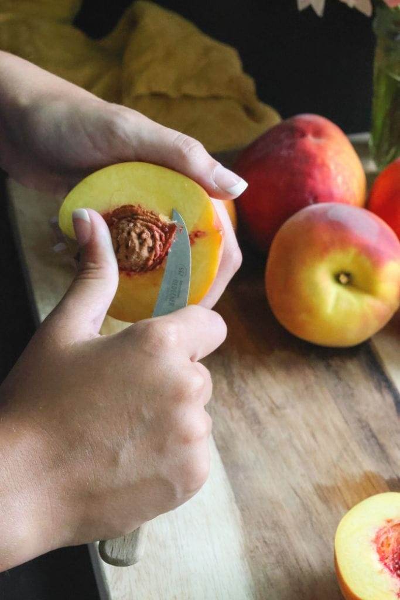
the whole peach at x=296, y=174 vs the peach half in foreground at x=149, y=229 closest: the peach half in foreground
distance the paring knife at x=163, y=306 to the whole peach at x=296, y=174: 14 cm
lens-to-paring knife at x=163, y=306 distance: 47 cm
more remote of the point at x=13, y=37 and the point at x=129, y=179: the point at x=13, y=37
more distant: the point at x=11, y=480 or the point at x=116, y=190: the point at x=116, y=190
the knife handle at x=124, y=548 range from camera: 44 cm
